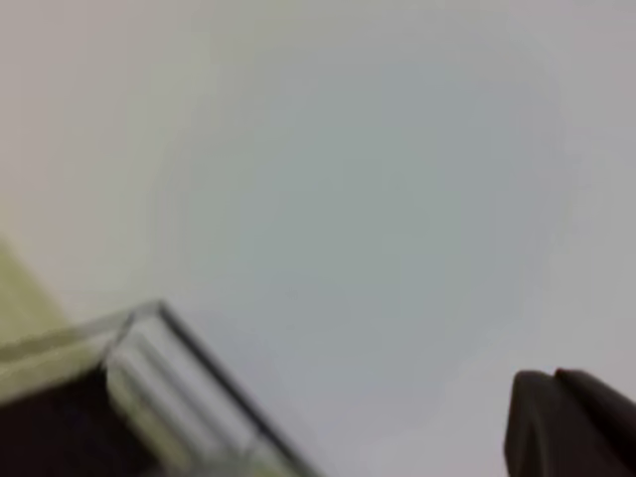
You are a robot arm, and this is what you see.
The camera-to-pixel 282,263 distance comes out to 0.592 m.
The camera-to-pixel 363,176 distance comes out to 0.544 m.
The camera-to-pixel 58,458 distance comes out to 0.577 m.
